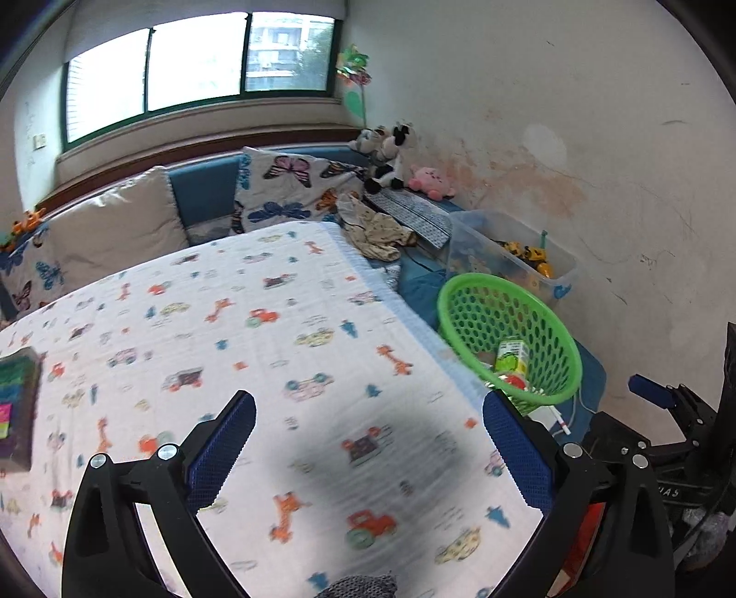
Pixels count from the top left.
Does the photo show a patterned blanket? (yes/no) -> yes
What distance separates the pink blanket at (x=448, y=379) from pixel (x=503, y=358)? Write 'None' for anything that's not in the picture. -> None
